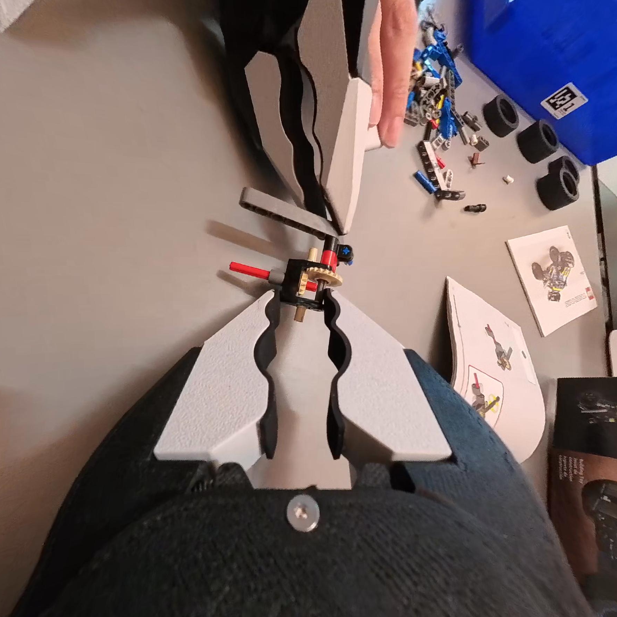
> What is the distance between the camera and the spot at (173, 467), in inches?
2.3 inches.
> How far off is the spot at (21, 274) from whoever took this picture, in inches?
4.7 inches.
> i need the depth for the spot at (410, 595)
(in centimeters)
4.0 centimeters.
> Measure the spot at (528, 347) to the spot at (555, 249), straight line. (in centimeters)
13.8 centimeters.
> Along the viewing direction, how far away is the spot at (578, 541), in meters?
0.211 meters.
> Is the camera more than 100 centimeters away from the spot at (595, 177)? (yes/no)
No.
